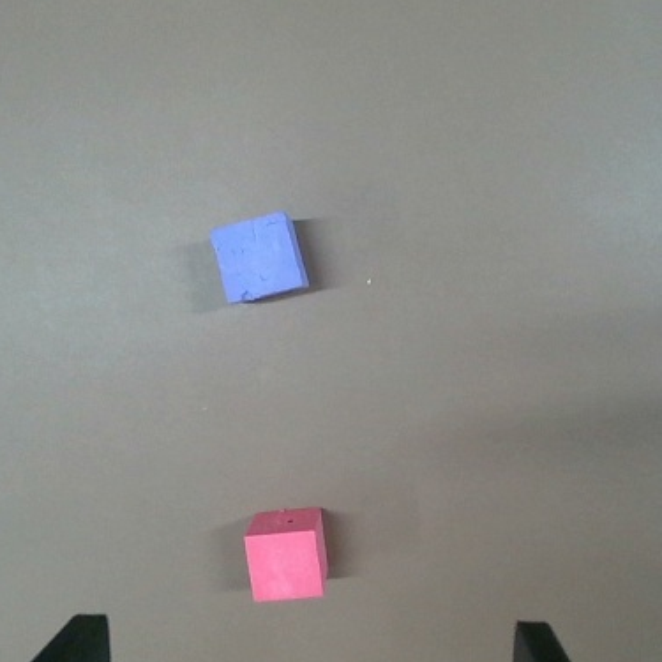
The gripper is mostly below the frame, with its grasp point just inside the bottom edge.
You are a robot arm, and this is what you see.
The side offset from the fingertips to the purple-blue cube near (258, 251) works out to 67 mm to the left.
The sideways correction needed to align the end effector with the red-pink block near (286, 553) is 49 mm to the left.
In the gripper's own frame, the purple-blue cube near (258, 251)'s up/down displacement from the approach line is 146 mm up.
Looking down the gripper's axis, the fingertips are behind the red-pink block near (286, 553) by 403 mm.
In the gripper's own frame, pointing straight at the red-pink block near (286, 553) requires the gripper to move down.
